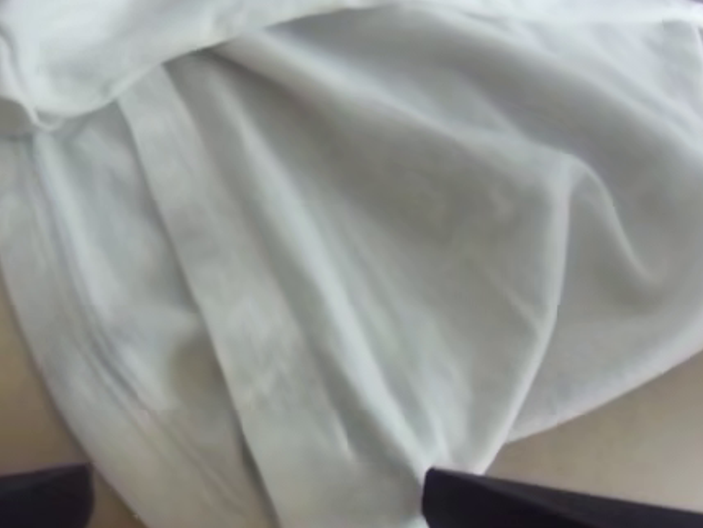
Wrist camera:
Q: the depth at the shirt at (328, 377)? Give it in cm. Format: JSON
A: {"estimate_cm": 13.9}
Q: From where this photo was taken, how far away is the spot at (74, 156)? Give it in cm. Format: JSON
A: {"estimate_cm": 16.0}
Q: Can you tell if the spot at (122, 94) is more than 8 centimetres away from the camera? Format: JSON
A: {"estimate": true}
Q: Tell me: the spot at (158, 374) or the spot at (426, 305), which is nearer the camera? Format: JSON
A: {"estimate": "spot at (158, 374)"}
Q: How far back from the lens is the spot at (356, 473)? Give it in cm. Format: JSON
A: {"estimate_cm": 12.6}
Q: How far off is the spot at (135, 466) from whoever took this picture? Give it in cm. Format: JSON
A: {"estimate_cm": 11.8}
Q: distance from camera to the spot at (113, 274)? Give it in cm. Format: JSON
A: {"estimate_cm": 14.2}
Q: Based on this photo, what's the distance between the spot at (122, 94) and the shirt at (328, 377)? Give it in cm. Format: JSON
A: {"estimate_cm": 11.9}
